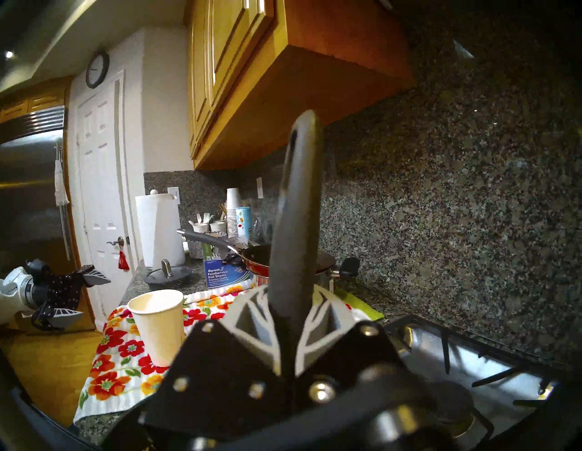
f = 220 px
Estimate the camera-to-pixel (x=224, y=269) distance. 0.609 metres
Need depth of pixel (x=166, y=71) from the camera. 1.306 metres
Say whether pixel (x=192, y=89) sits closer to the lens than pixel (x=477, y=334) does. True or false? false
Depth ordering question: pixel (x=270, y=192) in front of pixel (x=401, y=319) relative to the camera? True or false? false
